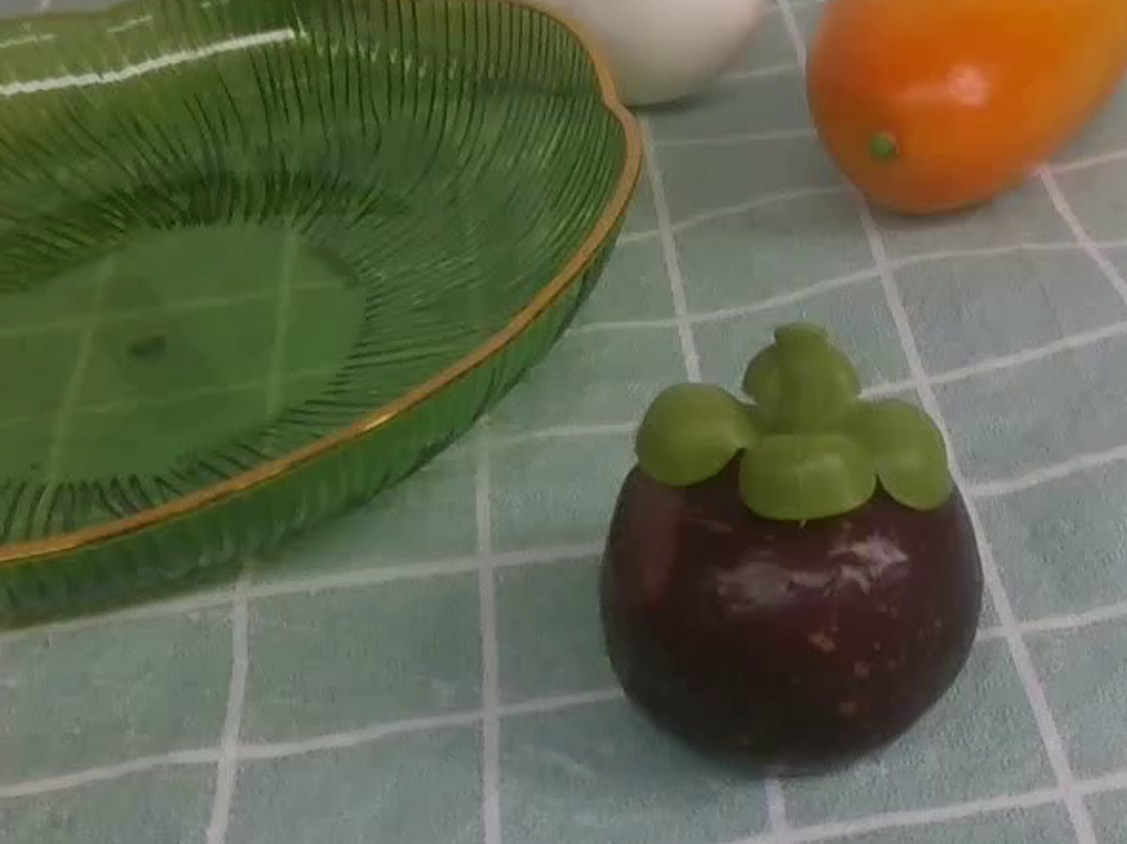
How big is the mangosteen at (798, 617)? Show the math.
Physical size ≈ 6.1 cm
Opposite edges: (728, 391), (842, 759)
Size in pixels = sqrt((842 - 728)^2 + (759 - 391)^2) = 385 px
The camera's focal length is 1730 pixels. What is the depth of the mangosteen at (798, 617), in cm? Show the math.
Depth = focal length * physical size / size in pixels = 1730 * 6.1 / 385 = 27.4 cm
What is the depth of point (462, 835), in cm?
29.3
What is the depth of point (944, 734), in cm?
29.7
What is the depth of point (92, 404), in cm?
40.3
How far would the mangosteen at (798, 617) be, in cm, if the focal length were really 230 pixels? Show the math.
Depth = focal length * physical size / size in pixels = 230 * 6.1 / 385 = 3.6 cm
